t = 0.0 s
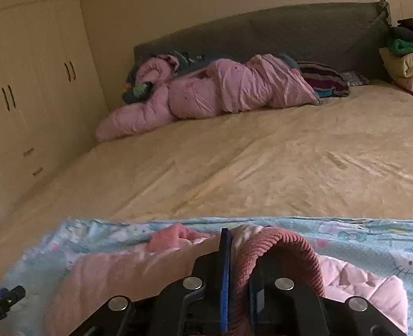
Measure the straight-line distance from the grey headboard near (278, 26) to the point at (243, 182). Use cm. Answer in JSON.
{"answer_cm": 141}
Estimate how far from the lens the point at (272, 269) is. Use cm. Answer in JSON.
{"answer_cm": 8}
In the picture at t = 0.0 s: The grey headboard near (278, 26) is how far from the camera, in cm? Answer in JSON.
{"answer_cm": 144}
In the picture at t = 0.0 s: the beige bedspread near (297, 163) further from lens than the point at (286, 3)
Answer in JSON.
{"answer": false}
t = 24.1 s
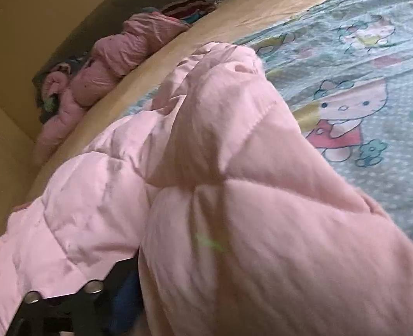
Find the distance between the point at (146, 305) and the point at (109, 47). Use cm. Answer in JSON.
{"answer_cm": 136}
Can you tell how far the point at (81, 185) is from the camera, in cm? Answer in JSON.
{"answer_cm": 16}
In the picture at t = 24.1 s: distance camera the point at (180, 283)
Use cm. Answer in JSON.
{"answer_cm": 7}
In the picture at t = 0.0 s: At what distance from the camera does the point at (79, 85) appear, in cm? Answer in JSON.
{"answer_cm": 222}
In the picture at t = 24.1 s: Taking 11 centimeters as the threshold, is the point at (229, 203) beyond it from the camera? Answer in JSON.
{"answer": false}
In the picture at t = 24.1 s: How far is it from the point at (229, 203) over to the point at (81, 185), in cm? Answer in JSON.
{"answer_cm": 14}
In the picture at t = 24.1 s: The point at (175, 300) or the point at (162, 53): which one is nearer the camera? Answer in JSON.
{"answer": "point at (175, 300)"}
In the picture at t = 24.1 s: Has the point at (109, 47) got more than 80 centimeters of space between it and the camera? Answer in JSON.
{"answer": true}
